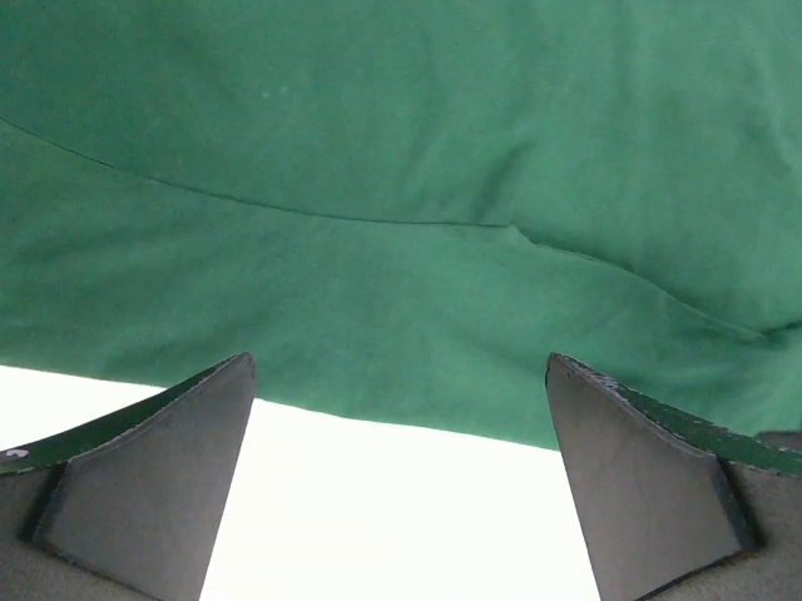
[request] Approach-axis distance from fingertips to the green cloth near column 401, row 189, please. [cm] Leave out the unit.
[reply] 10.2
